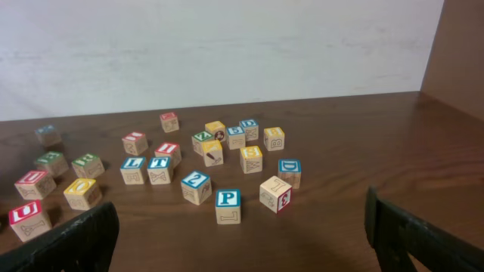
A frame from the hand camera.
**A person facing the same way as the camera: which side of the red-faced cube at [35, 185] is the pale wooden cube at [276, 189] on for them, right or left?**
right

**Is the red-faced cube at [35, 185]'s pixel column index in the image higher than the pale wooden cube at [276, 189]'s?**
no

